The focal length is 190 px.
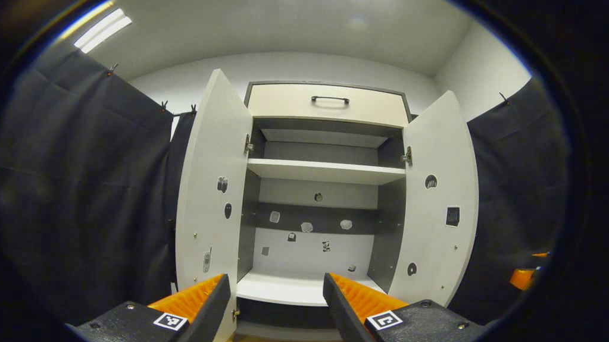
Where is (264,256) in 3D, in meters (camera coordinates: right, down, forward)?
(-0.049, 0.124, 0.216)

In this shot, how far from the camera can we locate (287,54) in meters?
0.616

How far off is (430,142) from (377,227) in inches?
5.61

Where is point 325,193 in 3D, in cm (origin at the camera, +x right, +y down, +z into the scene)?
(2.6, 3.1, 23.5)

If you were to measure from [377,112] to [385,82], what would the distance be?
524 mm

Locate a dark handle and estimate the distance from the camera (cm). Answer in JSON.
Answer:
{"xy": [330, 97], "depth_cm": 17.8}

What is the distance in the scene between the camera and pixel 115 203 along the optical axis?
0.225 meters

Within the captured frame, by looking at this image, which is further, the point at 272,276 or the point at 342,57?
the point at 342,57

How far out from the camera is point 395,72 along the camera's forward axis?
57.2 centimetres

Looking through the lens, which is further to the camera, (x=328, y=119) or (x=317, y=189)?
(x=317, y=189)

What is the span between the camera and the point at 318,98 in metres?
0.183

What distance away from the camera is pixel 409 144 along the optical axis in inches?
6.19

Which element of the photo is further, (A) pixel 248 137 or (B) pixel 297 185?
(B) pixel 297 185

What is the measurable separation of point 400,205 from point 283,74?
61.5 centimetres

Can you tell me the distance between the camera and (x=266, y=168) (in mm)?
185

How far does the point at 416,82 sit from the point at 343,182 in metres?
0.654

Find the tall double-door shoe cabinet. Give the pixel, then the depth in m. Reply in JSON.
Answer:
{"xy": [324, 204], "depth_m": 0.232}

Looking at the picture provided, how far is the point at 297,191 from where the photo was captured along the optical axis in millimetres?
235

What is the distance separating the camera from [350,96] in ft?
0.595
